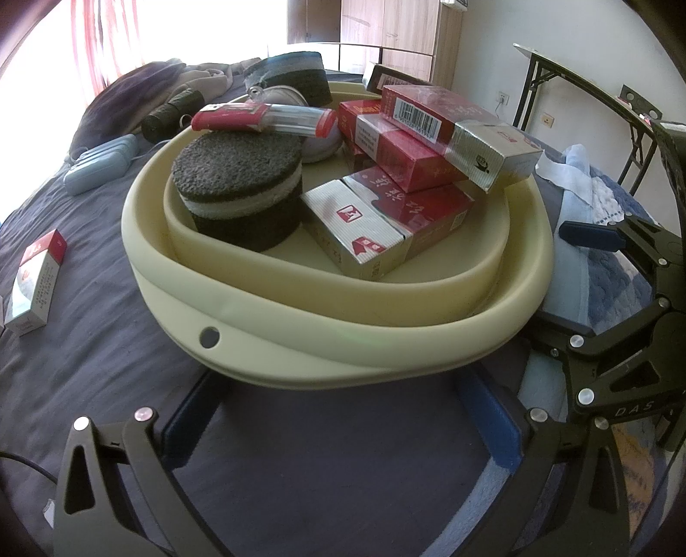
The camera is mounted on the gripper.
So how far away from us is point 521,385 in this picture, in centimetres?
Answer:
Around 9.9 centimetres
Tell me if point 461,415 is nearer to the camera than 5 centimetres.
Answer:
No
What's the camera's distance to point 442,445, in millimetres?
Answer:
Around 89 millimetres
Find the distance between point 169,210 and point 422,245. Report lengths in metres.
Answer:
Around 0.131 metres
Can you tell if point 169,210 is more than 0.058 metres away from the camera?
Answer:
Yes
